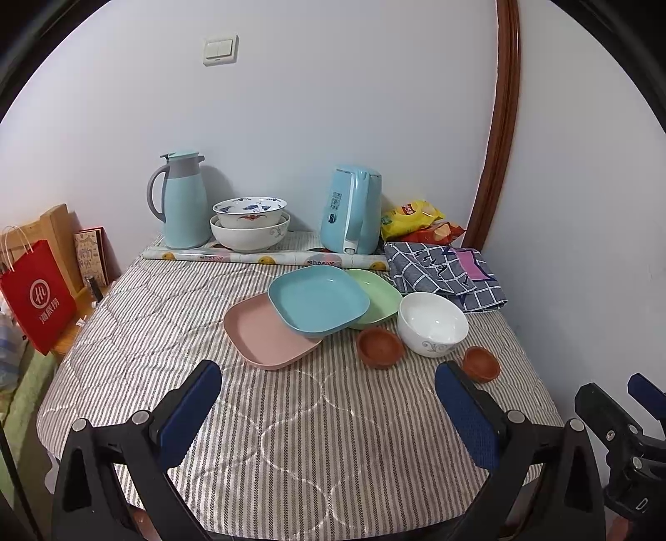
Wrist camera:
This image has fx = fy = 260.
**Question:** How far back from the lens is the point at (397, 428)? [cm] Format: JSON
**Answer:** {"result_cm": 28.3}

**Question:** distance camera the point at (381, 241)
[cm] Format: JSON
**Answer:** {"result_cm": 64.6}

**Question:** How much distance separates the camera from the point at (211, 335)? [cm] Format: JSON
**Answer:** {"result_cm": 37.6}

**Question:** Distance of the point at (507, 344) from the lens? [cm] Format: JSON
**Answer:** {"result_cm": 42.4}

